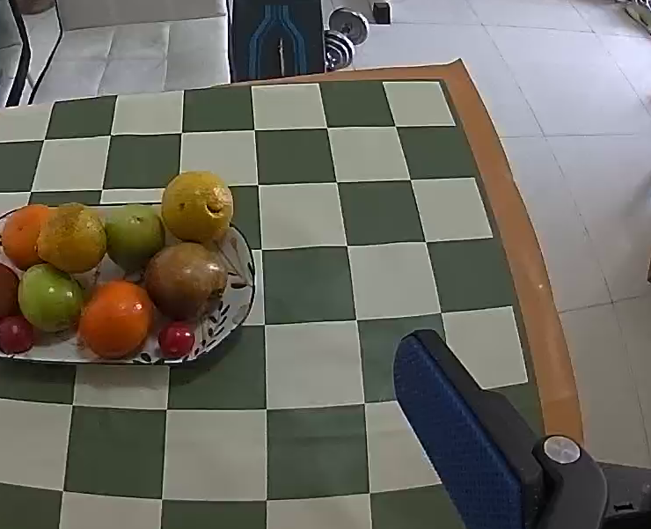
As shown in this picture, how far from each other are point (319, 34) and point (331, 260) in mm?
1247

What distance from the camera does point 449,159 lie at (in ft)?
1.88

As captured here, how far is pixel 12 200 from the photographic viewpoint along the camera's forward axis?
1.601 ft

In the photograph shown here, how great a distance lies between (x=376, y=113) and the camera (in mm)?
598

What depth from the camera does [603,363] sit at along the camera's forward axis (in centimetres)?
126.9

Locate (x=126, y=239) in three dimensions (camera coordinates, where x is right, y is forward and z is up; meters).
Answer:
(-0.161, 0.419, 0.018)

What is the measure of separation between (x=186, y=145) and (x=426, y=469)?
0.39 meters

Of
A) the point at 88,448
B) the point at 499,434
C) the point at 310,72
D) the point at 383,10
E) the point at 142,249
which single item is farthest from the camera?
the point at 383,10

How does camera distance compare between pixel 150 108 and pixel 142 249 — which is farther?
pixel 150 108

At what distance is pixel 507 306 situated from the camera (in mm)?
494

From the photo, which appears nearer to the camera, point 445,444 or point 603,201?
point 445,444

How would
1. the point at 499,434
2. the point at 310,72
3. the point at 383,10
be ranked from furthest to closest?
the point at 383,10
the point at 310,72
the point at 499,434

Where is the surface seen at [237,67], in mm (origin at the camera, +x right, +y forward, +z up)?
(-238, 1466, 562)

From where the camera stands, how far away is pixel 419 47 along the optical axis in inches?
70.75

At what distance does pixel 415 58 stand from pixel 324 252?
1465 mm

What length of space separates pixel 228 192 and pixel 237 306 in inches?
3.74

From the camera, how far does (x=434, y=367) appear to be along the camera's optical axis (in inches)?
4.24

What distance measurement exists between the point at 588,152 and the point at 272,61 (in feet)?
3.55

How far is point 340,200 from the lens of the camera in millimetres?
533

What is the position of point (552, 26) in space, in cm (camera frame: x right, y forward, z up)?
(100.8, 198.6, 91.6)

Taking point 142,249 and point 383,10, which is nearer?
point 142,249

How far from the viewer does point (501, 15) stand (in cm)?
197.9

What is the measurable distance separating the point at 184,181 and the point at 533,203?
1296 millimetres
